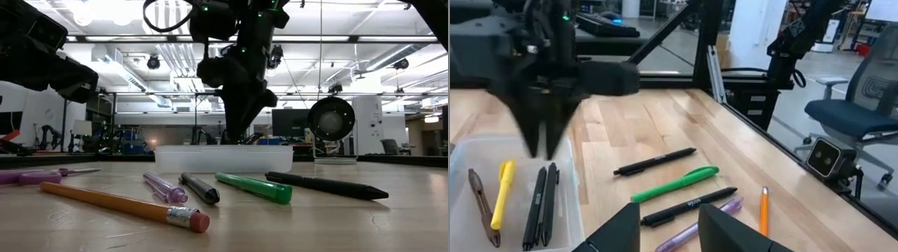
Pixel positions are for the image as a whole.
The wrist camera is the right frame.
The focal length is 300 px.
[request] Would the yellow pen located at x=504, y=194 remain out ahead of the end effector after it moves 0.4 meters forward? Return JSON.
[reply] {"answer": false}
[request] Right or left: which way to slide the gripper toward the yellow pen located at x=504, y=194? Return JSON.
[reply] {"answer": "left"}
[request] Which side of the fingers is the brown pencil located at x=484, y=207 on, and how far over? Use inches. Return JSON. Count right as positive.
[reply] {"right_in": -7.1}
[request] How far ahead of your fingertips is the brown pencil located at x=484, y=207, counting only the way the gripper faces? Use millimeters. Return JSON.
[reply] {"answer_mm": 183}
